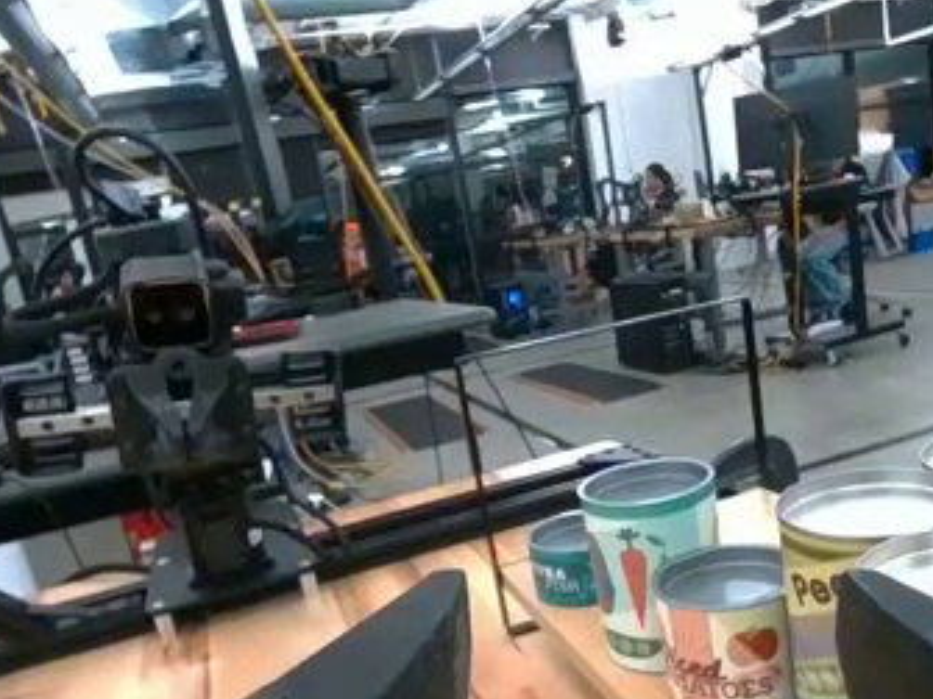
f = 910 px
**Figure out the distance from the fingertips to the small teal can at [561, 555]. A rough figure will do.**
roughly 40 centimeters

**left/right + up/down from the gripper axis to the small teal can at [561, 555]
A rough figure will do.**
2 centimeters to the left, then 18 centimeters down

